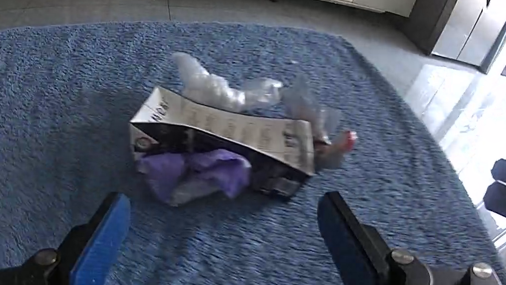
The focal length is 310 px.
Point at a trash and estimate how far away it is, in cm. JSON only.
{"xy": [204, 88], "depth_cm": 25.8}
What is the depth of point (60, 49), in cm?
30.4
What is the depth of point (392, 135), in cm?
30.5
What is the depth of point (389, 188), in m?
0.249
